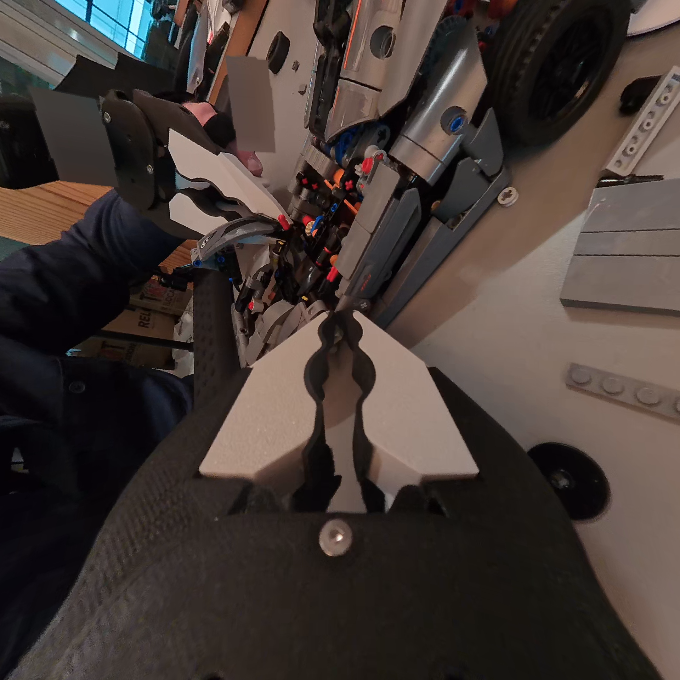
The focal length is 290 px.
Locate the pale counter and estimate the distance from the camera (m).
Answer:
(497, 368), 0.122 m

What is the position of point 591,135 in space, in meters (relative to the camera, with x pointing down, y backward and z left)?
(-0.080, -0.111, -0.098)

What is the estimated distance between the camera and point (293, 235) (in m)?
0.195

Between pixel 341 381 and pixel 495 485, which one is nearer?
pixel 495 485

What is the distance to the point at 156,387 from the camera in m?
0.397

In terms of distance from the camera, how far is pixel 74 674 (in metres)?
0.036

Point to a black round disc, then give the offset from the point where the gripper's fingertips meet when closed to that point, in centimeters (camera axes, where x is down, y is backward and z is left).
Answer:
[568, 480], offset (6.2, 5.6, -7.7)

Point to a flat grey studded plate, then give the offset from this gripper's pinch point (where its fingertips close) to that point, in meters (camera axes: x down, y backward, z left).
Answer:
(625, 395), offset (0.032, 0.063, -0.089)

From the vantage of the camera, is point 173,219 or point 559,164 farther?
point 173,219

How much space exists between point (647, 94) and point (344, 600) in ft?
0.553

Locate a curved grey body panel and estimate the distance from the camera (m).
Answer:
(235, 232), 0.196 m

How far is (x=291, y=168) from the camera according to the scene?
12.28 inches

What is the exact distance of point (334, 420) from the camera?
0.191 m

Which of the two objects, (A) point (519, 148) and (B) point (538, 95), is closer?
(B) point (538, 95)

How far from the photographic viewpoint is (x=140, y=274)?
431 millimetres

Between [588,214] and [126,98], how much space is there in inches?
11.60

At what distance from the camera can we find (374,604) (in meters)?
0.042

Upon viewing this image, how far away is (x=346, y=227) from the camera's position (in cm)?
16.2

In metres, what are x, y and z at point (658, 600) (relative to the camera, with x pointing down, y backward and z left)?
(0.073, -0.080, -0.089)

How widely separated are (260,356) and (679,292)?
18.4cm
